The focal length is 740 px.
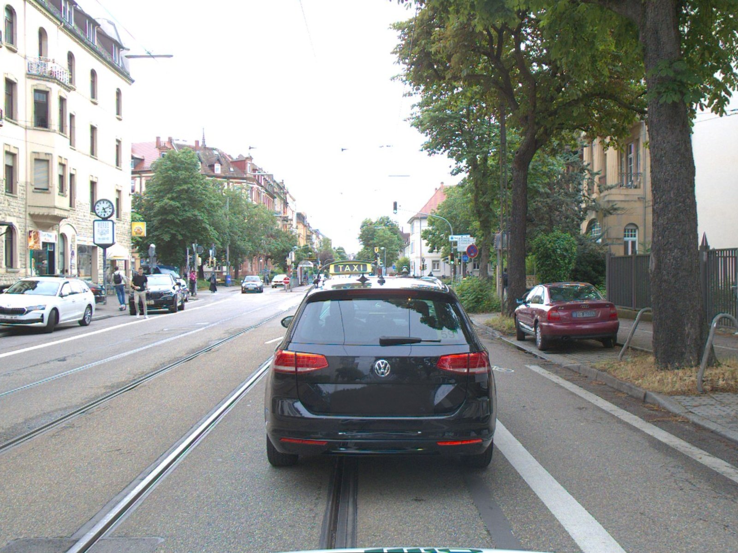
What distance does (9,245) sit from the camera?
37718mm

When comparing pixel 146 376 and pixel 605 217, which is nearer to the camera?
pixel 146 376

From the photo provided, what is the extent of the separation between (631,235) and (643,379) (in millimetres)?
30228

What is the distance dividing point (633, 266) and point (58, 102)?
3094 centimetres

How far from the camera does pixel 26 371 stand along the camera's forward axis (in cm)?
1237

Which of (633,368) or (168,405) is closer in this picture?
(168,405)

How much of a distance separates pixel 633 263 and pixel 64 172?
101 feet

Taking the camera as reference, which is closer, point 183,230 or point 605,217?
point 605,217

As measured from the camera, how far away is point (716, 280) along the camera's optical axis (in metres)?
18.6

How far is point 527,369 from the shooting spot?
1275 centimetres

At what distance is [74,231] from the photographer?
45246mm

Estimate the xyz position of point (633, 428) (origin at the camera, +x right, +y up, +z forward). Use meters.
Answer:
(2.78, -1.53, 7.78)

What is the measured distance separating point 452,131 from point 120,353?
2028 centimetres

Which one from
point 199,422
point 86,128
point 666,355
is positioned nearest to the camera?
point 199,422

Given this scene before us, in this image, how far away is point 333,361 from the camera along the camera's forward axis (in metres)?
5.07

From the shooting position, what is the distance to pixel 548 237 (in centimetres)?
3375

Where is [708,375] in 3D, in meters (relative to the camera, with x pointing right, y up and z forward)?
(4.53, -1.26, 9.86)

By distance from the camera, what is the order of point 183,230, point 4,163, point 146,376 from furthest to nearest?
1. point 183,230
2. point 4,163
3. point 146,376

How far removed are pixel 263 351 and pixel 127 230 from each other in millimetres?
43799

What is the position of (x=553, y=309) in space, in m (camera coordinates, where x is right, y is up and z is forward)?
(3.94, -0.67, 15.83)

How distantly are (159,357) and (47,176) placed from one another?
29295 mm

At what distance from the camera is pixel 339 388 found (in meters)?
5.03

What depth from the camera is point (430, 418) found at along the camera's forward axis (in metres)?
4.98
